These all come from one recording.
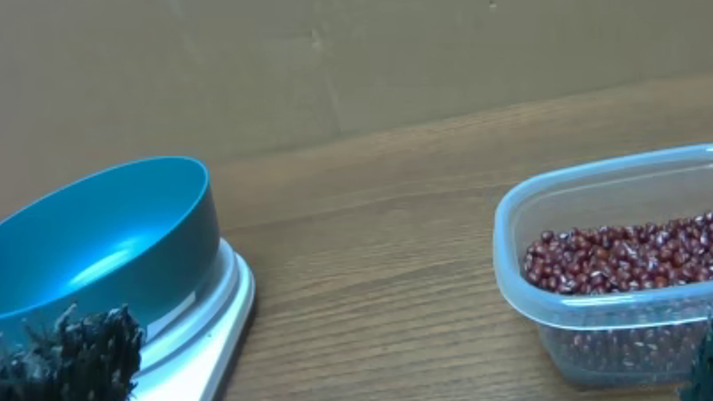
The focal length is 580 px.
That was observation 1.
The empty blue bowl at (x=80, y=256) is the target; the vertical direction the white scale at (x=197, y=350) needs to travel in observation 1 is up.
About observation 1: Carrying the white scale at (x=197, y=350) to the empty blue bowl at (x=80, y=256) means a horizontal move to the left in the frame.
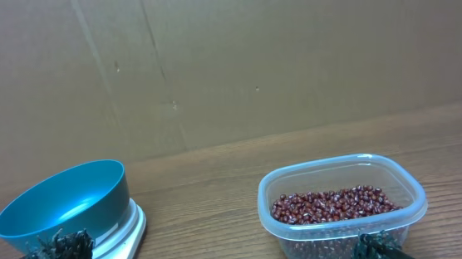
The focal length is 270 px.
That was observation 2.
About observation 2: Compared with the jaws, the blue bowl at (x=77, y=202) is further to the left in the image.
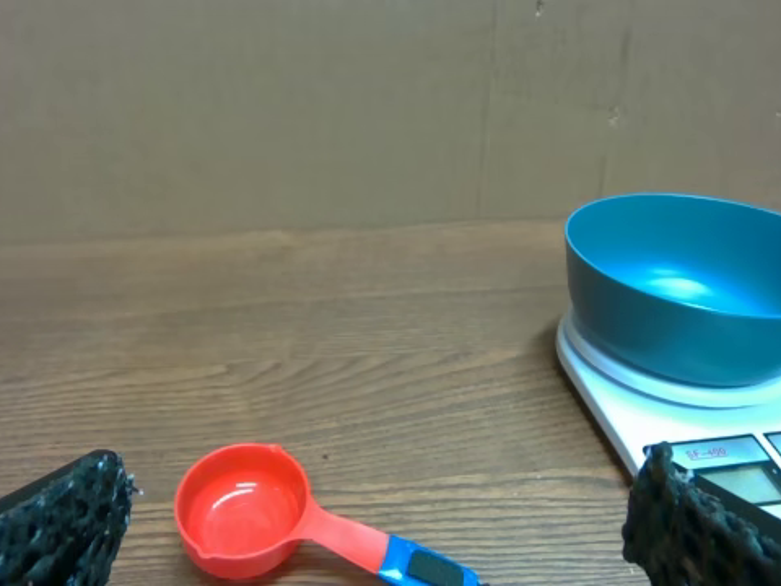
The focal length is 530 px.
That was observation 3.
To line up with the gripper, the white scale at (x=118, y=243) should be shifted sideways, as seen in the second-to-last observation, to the right.
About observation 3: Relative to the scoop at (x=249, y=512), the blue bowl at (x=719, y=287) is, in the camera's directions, 12 in right, 5 in up and 4 in forward.
